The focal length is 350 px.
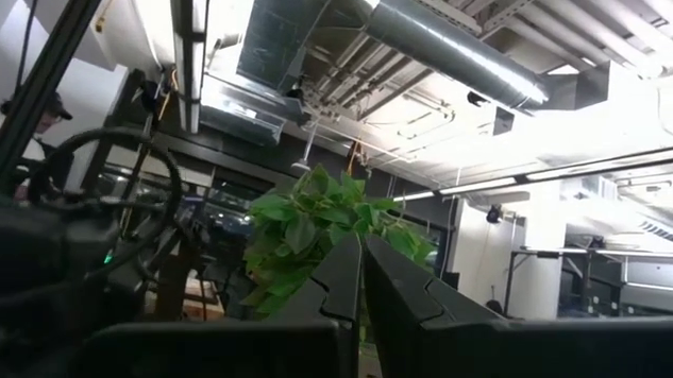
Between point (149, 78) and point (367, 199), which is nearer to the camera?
point (367, 199)

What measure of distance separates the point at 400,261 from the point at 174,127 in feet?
17.005

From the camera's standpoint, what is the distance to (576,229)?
4.746m

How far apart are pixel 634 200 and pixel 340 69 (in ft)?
12.588

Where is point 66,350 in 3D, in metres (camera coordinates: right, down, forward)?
(-0.159, 0.096, 0.202)

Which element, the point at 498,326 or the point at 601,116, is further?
the point at 601,116

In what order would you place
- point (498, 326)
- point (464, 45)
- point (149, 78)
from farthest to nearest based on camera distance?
point (149, 78)
point (464, 45)
point (498, 326)

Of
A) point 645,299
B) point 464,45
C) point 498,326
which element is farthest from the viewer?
point 645,299

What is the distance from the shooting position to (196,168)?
15.518 feet

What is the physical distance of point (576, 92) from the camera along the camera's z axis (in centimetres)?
265.6

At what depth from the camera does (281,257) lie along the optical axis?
32.4cm

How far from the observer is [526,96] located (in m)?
2.721

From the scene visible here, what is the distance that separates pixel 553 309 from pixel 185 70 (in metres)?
5.298

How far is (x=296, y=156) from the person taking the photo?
203.37 inches

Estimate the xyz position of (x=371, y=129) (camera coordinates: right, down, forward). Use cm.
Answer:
(45.5, -77.9, 451.0)

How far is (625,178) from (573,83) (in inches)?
83.13

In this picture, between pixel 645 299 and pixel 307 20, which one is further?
pixel 645 299

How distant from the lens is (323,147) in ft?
17.208

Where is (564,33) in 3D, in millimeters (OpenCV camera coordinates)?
(1599, -1094, 2413)

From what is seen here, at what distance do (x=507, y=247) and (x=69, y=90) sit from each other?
567.8 cm

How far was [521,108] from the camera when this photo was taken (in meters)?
2.862

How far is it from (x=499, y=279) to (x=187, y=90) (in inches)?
186.15

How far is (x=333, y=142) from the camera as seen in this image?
509.5cm
